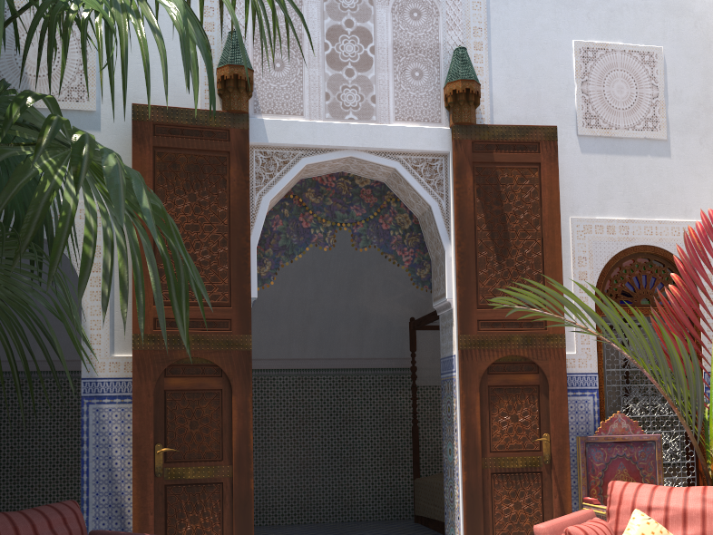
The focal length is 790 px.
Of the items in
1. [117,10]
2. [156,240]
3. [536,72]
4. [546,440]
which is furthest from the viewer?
[536,72]

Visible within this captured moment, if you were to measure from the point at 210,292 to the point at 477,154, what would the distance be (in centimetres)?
160

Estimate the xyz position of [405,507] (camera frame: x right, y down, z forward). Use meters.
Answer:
(0.42, 2.08, 6.73)

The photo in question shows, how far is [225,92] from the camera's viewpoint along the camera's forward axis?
415 cm

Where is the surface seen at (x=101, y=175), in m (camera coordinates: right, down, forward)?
(-0.92, -0.33, 2.94)

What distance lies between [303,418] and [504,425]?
2934 millimetres

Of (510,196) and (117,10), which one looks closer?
(117,10)

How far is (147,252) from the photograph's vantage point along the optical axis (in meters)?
3.14

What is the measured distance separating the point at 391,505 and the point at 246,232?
3.59 m

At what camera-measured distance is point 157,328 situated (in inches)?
151

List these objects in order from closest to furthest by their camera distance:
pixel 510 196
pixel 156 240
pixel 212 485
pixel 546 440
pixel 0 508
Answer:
pixel 156 240, pixel 212 485, pixel 546 440, pixel 510 196, pixel 0 508

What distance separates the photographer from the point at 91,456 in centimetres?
375

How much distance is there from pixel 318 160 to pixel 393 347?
9.98ft

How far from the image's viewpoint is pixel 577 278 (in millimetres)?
4416

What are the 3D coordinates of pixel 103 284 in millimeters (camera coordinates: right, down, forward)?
(-1033, 70, 3262)

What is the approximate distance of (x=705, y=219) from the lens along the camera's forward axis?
3800 millimetres

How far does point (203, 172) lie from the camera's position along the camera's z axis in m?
4.04

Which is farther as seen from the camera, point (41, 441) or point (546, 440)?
point (41, 441)

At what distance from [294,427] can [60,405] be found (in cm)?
192

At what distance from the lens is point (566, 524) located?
10.2 ft

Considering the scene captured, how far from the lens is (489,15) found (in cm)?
461

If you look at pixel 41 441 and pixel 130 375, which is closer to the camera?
pixel 130 375

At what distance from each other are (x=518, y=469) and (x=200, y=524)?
5.40ft
